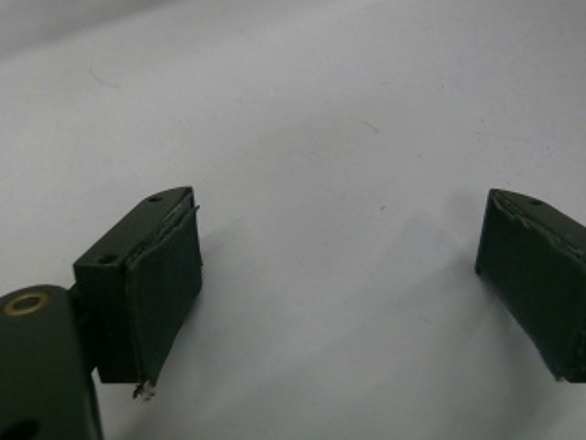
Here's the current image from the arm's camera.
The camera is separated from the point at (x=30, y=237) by 11.4 cm.
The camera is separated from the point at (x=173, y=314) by 7.8 cm.
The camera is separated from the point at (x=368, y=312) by 10.1 cm.
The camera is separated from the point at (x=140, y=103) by 13.7 cm.
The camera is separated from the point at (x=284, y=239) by 11.1 cm.
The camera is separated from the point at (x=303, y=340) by 9.8 cm.
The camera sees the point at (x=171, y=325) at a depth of 7.7 cm.
